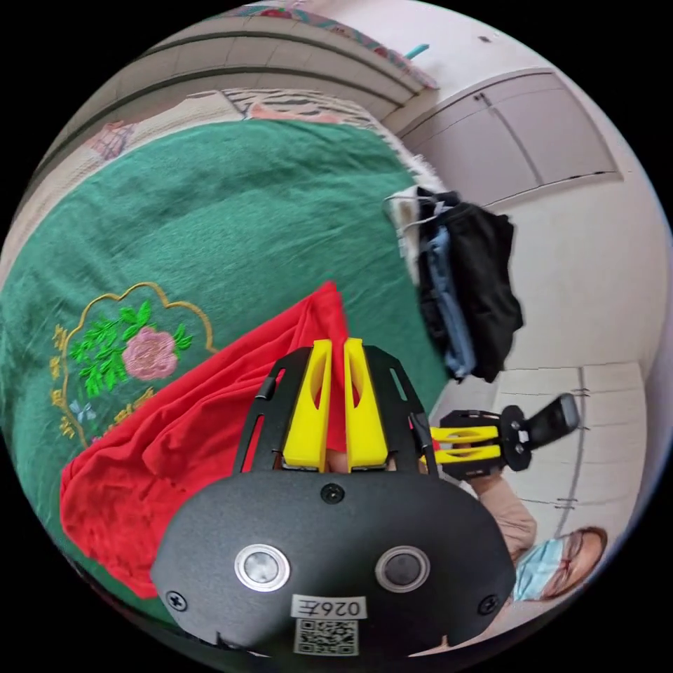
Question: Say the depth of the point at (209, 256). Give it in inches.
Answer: Its depth is about 10.0 in.

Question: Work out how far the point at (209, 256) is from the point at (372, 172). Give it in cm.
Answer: About 55.0 cm, straight-line.

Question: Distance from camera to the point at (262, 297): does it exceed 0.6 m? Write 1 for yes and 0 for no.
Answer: 0

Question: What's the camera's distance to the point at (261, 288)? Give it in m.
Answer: It's about 0.301 m away.

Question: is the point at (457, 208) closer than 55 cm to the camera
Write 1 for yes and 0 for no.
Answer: 1

